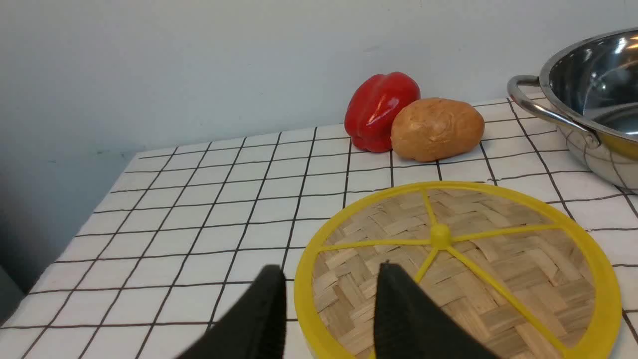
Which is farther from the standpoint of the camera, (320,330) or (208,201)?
(208,201)

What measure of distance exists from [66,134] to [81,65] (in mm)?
106

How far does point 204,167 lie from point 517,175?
1.118ft

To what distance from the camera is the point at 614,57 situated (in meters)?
0.46

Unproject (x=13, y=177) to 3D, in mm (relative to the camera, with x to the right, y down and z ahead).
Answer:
(-430, -11, 632)

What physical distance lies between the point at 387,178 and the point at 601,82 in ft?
0.80

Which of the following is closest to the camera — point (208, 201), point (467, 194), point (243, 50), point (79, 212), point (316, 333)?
point (316, 333)

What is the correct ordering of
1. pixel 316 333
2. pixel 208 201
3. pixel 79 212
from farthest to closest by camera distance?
1. pixel 79 212
2. pixel 208 201
3. pixel 316 333

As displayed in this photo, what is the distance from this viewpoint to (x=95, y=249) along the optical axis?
17.19 inches

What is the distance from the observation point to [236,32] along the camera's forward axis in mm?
518

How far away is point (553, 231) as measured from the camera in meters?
0.33

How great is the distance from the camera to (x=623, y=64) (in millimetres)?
459

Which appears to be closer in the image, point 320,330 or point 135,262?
point 320,330

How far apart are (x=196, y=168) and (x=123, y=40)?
16.9 centimetres

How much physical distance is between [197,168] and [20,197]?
0.31m

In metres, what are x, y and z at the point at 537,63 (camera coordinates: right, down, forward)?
(0.254, -0.144, 0.534)

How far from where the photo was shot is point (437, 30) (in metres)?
0.52

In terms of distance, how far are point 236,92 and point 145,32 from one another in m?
0.12

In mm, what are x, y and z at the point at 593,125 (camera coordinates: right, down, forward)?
(208, -46, 346)

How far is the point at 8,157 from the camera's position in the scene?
614 mm

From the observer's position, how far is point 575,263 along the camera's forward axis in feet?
0.99

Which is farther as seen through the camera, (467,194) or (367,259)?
(467,194)

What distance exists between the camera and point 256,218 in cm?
43.4
